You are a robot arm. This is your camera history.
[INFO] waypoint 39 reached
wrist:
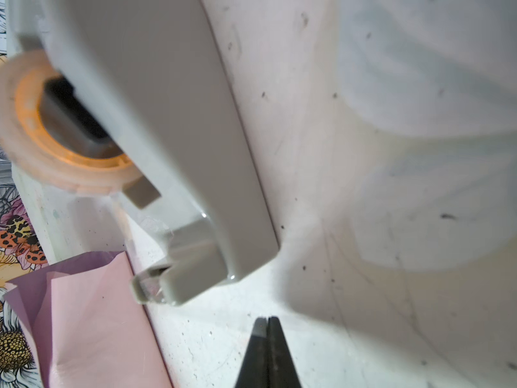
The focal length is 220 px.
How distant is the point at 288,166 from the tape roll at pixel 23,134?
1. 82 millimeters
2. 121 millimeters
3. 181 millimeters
1
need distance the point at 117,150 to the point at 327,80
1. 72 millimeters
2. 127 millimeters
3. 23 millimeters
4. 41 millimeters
1
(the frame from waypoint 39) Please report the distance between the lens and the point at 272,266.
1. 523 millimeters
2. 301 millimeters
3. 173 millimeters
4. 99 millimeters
4
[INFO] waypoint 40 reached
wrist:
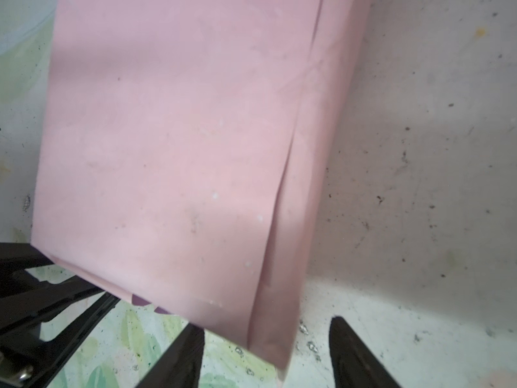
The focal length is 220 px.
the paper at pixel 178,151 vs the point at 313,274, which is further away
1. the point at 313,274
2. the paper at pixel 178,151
1
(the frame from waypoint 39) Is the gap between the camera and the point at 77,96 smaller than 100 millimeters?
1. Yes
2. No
1
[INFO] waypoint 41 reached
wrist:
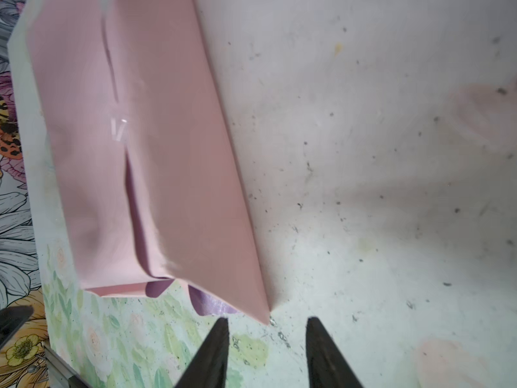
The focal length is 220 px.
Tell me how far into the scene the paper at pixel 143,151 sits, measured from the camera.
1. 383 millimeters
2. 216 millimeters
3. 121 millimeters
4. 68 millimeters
3
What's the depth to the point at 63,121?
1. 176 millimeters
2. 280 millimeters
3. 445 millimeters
1
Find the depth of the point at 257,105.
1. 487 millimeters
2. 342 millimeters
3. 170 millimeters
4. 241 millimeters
3
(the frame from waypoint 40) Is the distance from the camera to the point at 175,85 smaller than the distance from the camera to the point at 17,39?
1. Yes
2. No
1
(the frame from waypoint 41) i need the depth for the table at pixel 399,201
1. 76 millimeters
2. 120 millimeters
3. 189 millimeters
2
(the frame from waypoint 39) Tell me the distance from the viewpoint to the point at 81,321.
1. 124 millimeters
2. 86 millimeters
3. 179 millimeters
3
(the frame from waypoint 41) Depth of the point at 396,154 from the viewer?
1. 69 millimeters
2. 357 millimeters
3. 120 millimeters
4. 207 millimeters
3
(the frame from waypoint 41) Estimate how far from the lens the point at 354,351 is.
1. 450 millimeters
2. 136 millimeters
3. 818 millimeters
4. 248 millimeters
2
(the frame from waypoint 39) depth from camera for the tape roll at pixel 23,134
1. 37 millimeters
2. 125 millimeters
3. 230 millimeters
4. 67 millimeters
4
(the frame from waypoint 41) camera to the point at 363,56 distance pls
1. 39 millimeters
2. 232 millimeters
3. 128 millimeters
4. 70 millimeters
3
